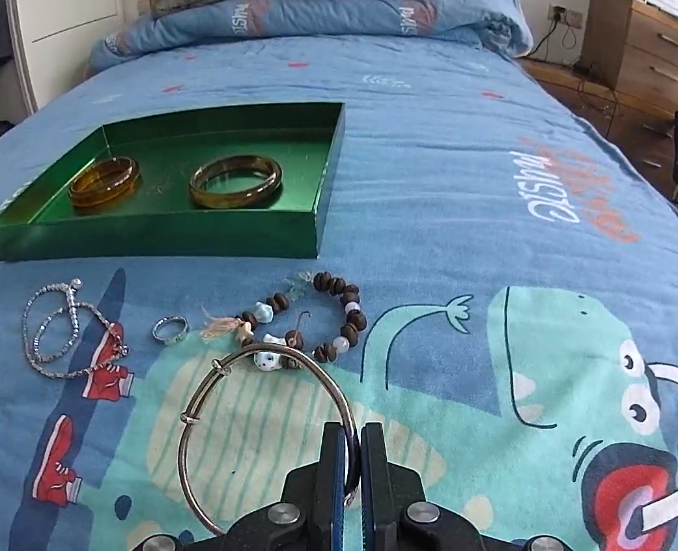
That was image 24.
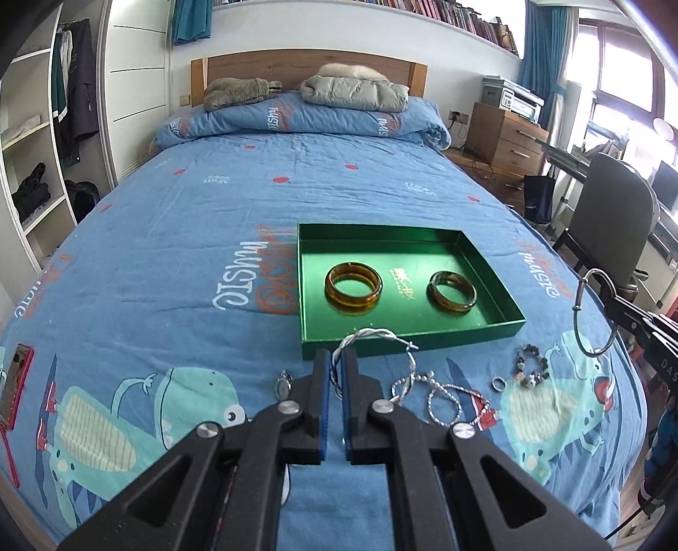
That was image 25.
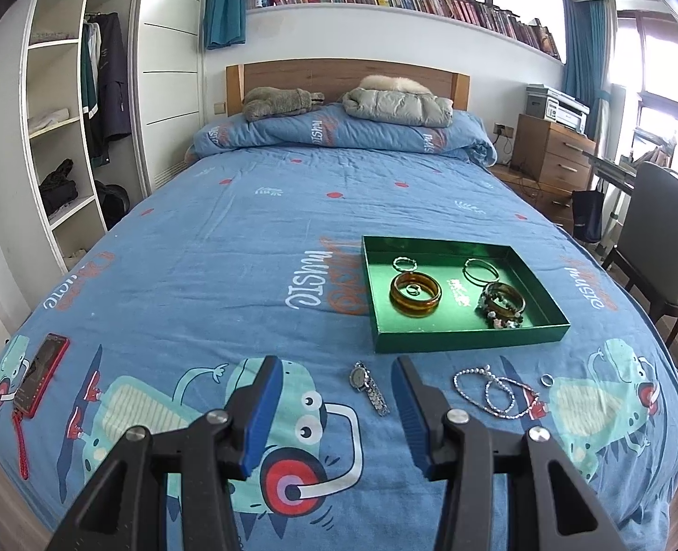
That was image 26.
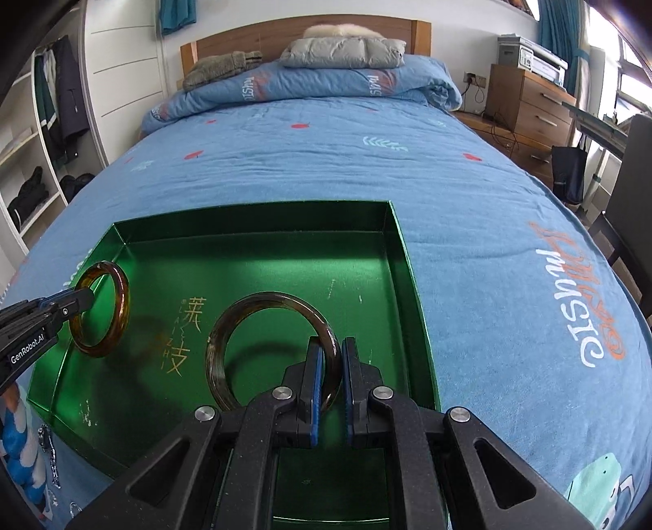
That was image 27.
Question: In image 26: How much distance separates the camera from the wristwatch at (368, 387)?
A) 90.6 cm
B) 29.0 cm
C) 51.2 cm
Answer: B

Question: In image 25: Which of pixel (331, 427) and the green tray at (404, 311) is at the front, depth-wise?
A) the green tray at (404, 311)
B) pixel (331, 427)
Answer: B

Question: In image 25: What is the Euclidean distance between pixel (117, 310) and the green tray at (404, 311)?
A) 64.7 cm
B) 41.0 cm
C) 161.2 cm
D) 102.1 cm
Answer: B

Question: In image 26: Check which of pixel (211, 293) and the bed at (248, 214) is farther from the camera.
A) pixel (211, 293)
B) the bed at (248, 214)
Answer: B

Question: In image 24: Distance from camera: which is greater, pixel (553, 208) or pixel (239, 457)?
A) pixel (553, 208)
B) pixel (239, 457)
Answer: A

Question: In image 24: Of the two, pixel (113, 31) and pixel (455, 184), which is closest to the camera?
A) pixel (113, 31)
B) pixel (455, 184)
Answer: B

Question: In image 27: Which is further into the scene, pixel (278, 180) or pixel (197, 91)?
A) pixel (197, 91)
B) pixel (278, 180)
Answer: A

